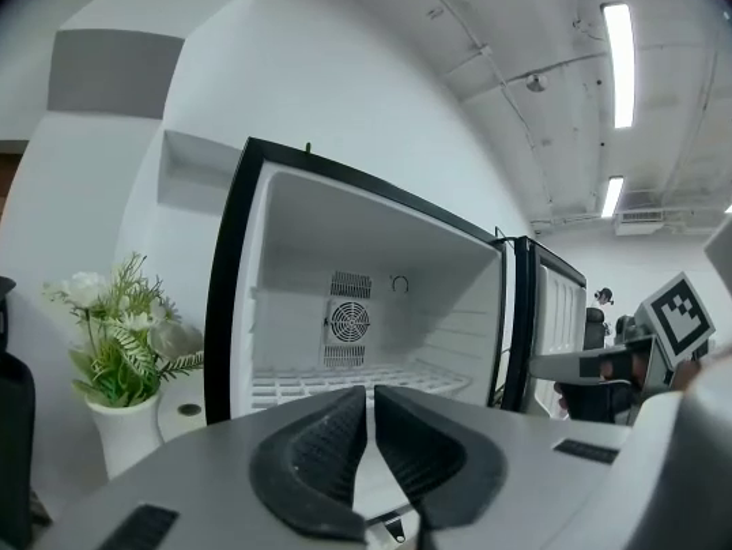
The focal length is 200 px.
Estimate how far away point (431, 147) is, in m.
0.882
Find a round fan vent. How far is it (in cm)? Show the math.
Location: (351, 320)
Endpoints: (329, 321), (369, 321)
Apparent span = 369 - 329 = 40 px
Actual span ≈ 8.2 cm
Depth = focal length × actual span / apparent span = 200 × 8.2 / 40 = 41.0 cm
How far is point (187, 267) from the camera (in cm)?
46.3
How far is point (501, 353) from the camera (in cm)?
31.2
